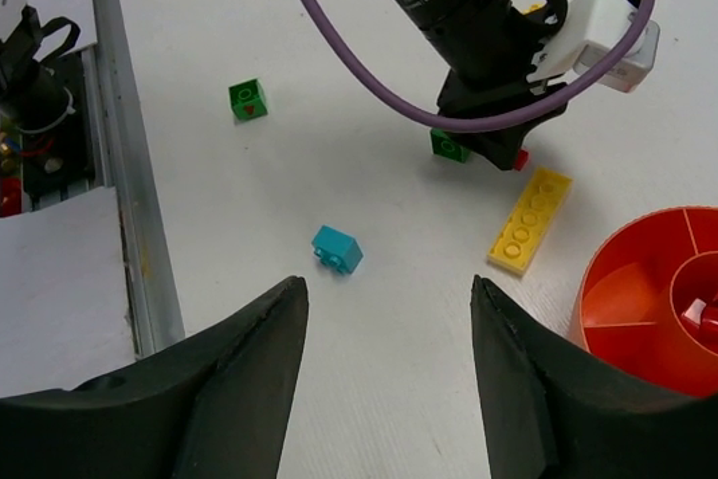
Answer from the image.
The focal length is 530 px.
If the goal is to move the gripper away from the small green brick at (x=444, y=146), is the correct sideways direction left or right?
left

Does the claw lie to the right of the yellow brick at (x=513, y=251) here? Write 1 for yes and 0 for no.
0

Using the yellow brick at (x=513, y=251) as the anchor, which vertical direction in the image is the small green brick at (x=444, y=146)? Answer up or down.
up

